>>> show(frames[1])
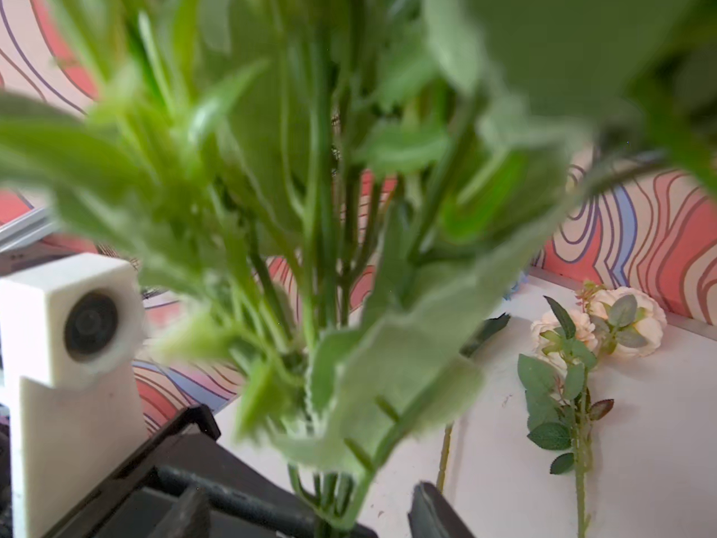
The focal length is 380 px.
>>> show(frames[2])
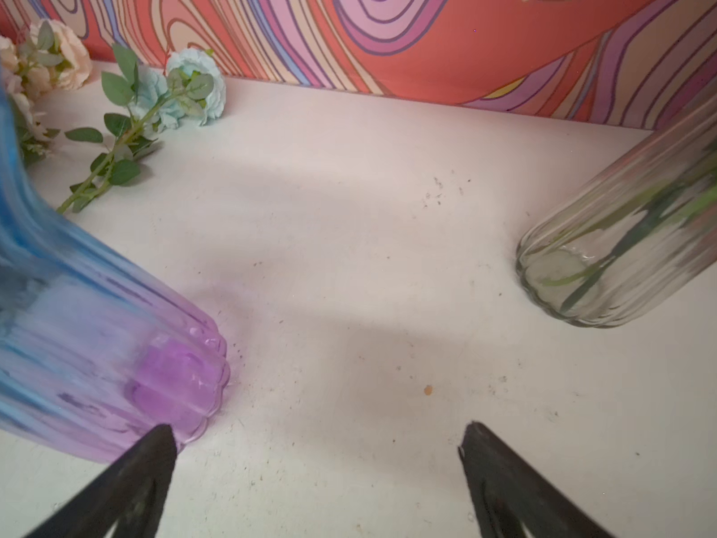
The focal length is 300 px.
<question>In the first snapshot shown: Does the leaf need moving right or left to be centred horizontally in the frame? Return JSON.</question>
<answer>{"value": "left"}</answer>
